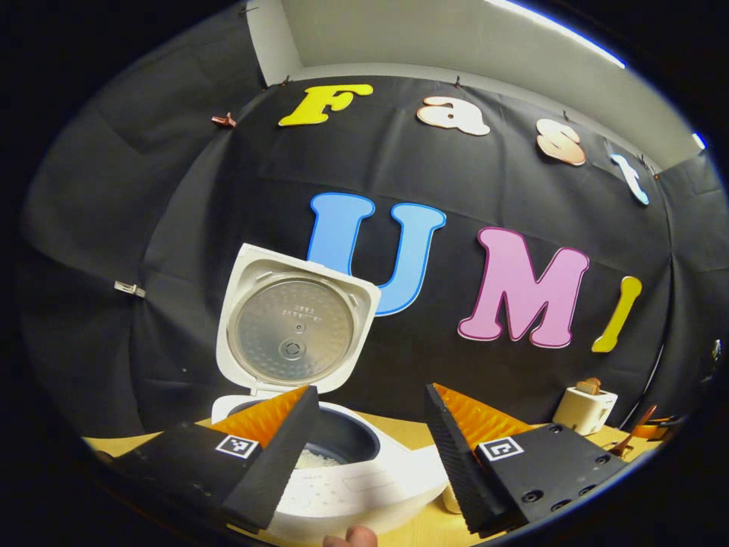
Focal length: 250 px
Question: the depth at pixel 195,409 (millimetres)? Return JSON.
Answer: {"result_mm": 534}

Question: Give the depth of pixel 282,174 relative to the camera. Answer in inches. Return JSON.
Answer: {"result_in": 24.8}

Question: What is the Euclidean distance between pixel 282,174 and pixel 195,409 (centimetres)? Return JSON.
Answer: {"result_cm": 90.2}

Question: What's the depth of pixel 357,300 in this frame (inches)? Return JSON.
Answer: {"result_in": 16.6}

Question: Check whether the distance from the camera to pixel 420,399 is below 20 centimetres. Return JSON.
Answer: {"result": false}

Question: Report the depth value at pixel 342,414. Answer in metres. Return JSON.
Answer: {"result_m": 0.342}

